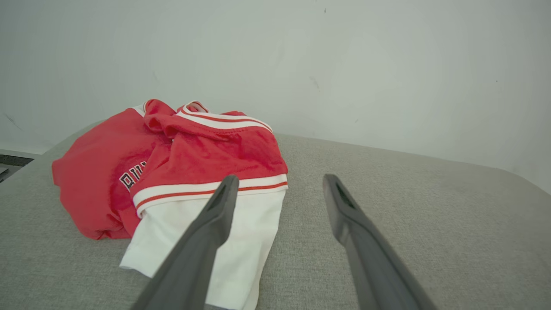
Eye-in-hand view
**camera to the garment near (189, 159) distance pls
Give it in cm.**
19.9

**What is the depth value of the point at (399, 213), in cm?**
23.7

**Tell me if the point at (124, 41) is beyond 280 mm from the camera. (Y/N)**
Y

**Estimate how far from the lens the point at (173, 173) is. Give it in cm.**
18.6

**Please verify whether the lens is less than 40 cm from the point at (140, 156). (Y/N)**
Y

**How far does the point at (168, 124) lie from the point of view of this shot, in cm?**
20.9

